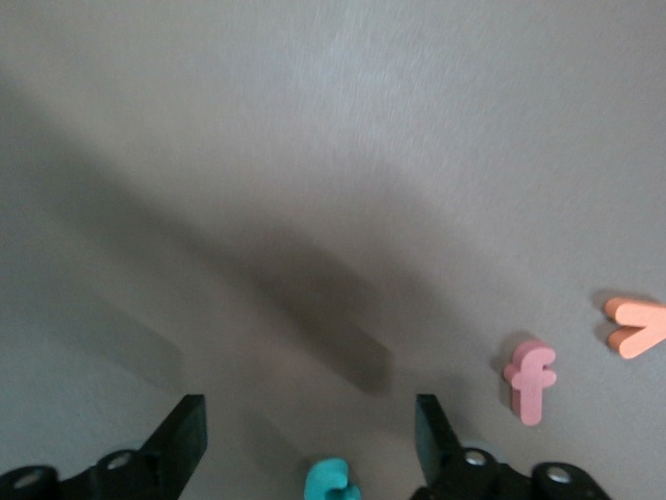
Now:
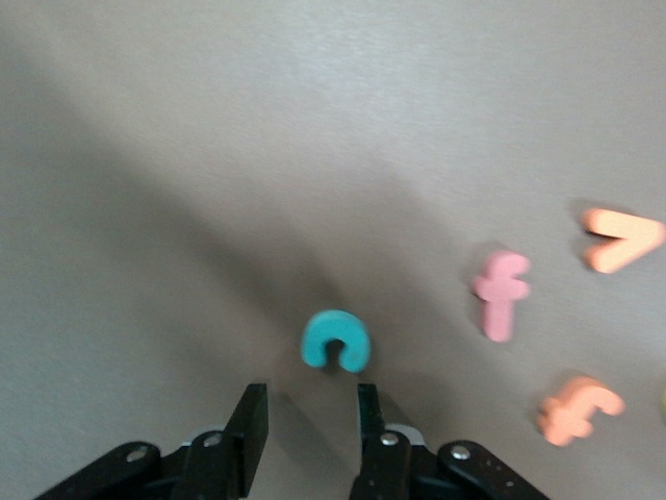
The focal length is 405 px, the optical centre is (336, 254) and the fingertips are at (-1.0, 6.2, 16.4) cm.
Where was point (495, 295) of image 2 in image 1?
[527, 385]
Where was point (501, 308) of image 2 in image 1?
[533, 396]
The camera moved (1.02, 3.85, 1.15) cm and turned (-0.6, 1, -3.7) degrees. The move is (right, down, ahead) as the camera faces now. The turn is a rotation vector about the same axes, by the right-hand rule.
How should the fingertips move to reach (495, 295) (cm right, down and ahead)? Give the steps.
Same point in image 1: (527, 385)
Lens distortion: small
With the camera's turn undone = (527, 385) rotated by (0.6, -1, 3.7) degrees = (509, 391)
Disparity in y = 391 - 295 = 96 px
Pixels from centre = 391 - 254 = 137 px
Depth = (focal length * move down - pixels from centre * move ahead) / disparity = (405 * 3.85 - 137 * 1.15) / 96 = (1559.25 - 157.55) / 96 = 1401.7 / 96 = 14.6 cm
Right of the camera = (x - centre x) * depth / focal length = (495 - 336) * 14.6 / 405 = 5.7 cm
Down from the camera = (y - centre y) * depth / focal length = (295 - 254) * 14.6 / 405 = 1.5 cm
From the fingertips = (right, down, depth) - fingertips = (5.7, 1.5, 14.6) - (-1.0, 6.2, 16.4) = (6.7, -4.7, -1.8) cm
Between the fingers? no
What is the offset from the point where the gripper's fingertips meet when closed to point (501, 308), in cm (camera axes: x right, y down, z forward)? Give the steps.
Same point in image 1: (533, 396)
Lens distortion: small
With the camera's turn undone = (533, 396) rotated by (0.6, -1, 3.7) degrees = (514, 402)
Disparity in y = 402 - 308 = 94 px
Pixels from centre = 402 - 254 = 148 px
Depth = (focal length * move down - pixels from centre * move ahead) / disparity = (405 * 3.85 - 148 * 1.15) / 94 = (1559.25 - 170.2) / 94 = 1389.05 / 94 = 14.8 cm
Right of the camera = (x - centre x) * depth / focal length = (501 - 336) * 14.8 / 405 = 6.0 cm
Down from the camera = (y - centre y) * depth / focal length = (308 - 254) * 14.8 / 405 = 2.0 cm
From the fingertips = (right, down, depth) - fingertips = (6.0, 2.0, 14.8) - (-1.0, 6.2, 16.4) = (7.0, -4.2, -1.6) cm
Between the fingers? no
